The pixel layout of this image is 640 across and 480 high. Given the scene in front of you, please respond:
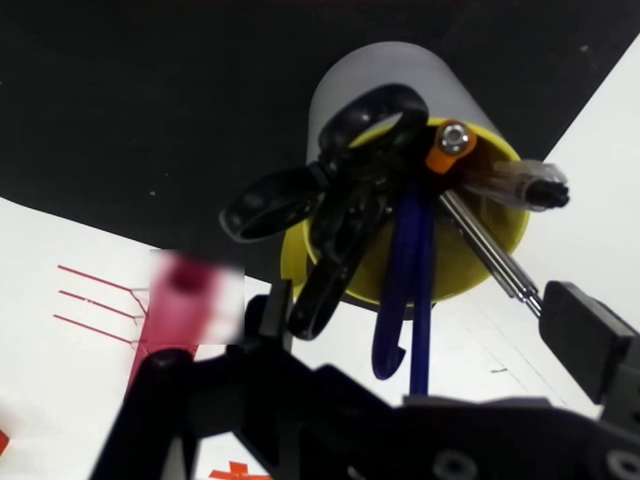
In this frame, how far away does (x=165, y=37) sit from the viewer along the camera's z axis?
222 mm

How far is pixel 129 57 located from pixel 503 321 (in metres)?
0.290

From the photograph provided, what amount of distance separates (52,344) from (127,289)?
0.098m

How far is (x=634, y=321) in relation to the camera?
1.055 feet

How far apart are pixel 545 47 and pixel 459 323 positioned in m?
0.192

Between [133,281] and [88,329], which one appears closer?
[133,281]

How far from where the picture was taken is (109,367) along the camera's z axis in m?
0.381

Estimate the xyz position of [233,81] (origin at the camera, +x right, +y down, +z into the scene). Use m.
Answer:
(-0.044, -0.081, 0.233)

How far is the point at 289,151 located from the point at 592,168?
17.1cm

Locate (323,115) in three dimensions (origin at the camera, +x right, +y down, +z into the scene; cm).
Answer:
(0.1, -5.6, 20.3)

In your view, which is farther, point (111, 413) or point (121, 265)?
point (111, 413)

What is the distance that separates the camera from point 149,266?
0.313m

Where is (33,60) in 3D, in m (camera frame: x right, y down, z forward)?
(-0.145, -0.091, 0.232)

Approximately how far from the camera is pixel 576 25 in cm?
21.1

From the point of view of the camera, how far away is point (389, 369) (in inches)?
7.82

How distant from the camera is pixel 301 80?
0.231 meters

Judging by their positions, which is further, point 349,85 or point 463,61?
point 463,61

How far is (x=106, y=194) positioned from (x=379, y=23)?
0.604 ft

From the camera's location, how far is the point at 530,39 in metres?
0.216

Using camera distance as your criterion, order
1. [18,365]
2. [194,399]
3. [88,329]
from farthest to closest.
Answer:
[18,365] → [88,329] → [194,399]

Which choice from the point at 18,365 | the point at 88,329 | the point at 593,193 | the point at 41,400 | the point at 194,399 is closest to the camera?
the point at 194,399

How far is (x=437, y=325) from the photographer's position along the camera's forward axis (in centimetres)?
33.3

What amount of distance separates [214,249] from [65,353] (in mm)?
179
